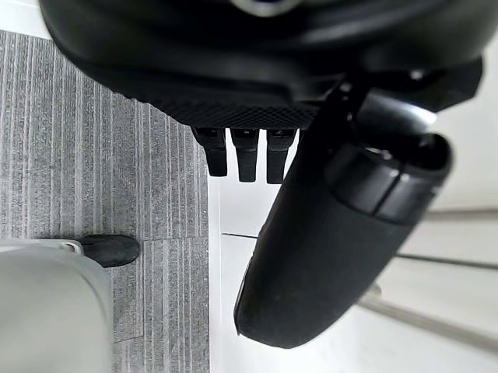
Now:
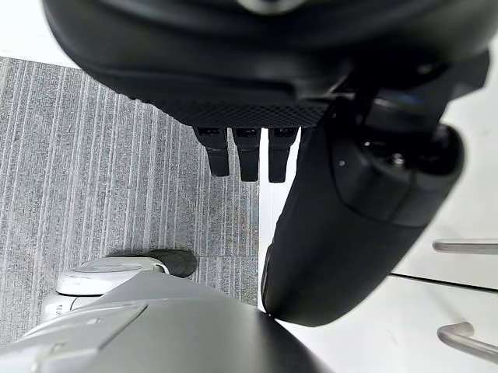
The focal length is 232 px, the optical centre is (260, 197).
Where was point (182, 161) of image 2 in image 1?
[116, 136]
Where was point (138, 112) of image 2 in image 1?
[58, 78]
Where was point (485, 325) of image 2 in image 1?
[389, 287]
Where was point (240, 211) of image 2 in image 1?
[186, 192]
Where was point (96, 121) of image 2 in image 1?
[6, 89]
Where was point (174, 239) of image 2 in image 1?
[112, 224]
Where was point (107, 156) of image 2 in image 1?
[22, 131]
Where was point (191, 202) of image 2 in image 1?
[129, 183]
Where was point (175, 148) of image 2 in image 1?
[106, 122]
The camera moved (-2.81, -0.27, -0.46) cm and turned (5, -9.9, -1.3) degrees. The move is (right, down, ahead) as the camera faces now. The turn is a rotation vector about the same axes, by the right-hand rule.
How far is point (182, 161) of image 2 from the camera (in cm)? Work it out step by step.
Match in image 1: (116, 136)
Lens distortion: small
Without the rotation = (116, 136) rotated by (-5, 9.9, 1.3) degrees = (170, 159)
Disparity in x = 170 − 182 = -12 px
Pixels from centre = 170 − 260 = -90 px
Depth = (focal length × move right − pixels from centre × move ahead) / disparity = (232 × (-2.81) − (-90) × (-0.46)) / (-12) = (-651.92 − 41.4) / (-12) = -693.32 / (-12) = 57.8 cm
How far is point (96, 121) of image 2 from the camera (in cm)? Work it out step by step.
Match in image 1: (6, 89)
Lens distortion: too large to triangulate
Depth by eye ≈ 52.5 cm
